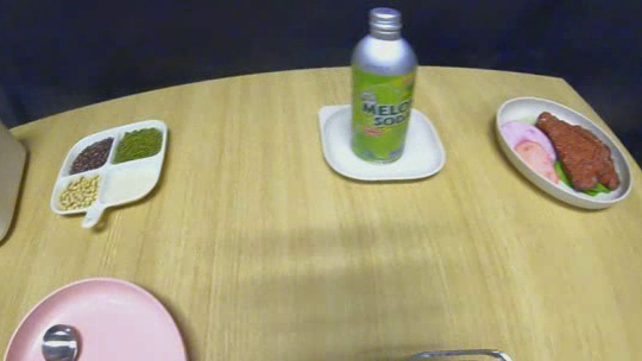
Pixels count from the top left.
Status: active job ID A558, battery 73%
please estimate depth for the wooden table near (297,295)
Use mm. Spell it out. Three hundred forty-three millimetres.
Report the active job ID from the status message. A558
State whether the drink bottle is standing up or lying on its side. Standing upright
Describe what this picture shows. A light wooden table against a dark backdrop holds a green and silver melon soda bottle on a white dish, a divided dish of beans or grains, a bowl of food with a browned piece of meat, and a pink plate with a shiny metal object on it.
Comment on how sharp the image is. The image is somewhat soft and slightly blurry.
